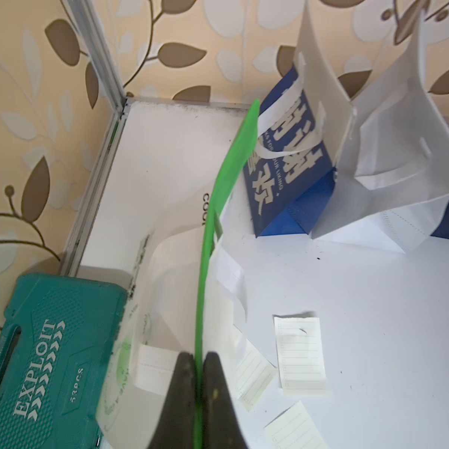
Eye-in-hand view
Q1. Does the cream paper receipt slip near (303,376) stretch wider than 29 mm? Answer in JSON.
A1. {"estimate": true}

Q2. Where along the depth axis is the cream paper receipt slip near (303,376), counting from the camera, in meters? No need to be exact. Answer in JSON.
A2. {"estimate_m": 0.38}

